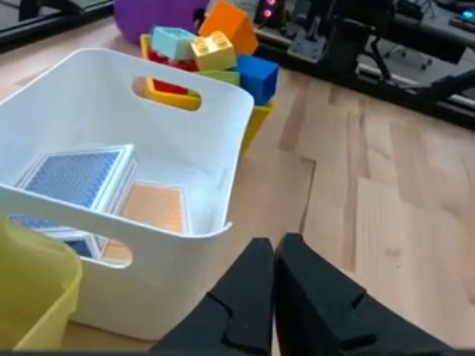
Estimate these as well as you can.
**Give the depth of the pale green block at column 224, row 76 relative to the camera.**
Roughly 14.8 inches

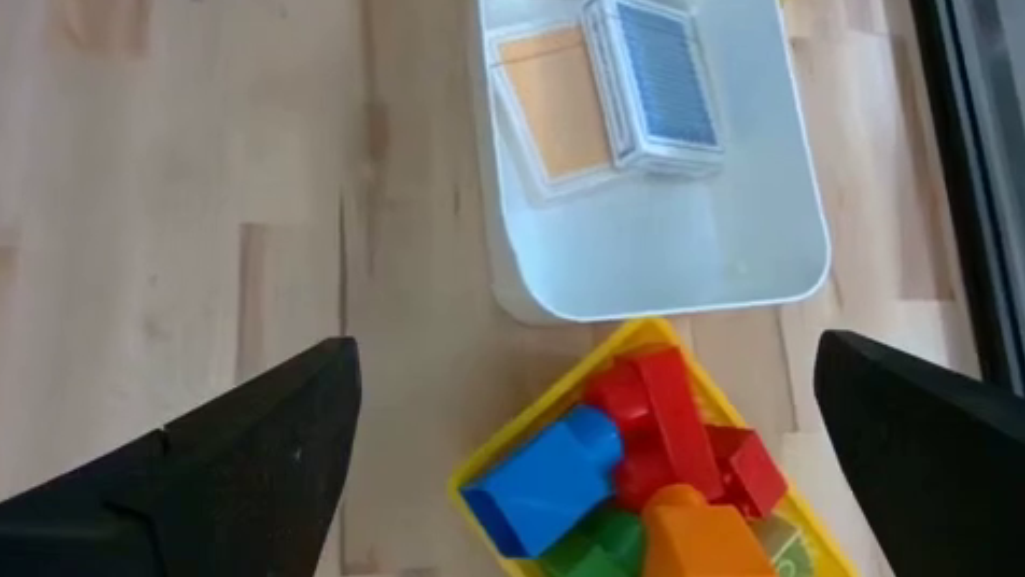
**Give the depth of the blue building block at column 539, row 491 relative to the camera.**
Roughly 9.4 inches

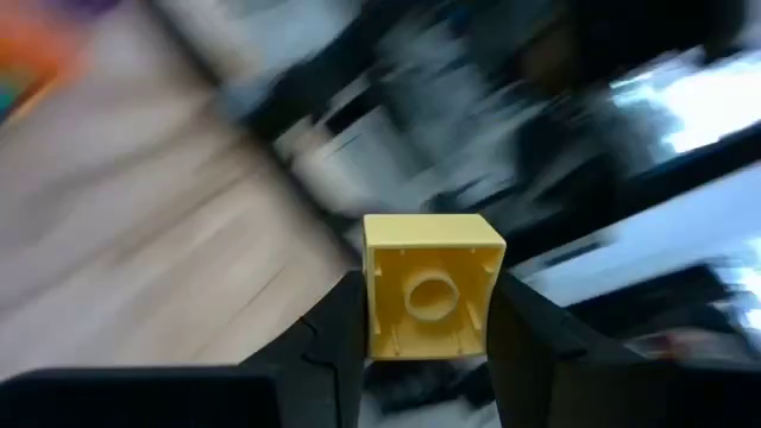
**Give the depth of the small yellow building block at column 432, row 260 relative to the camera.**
Roughly 3.4 inches

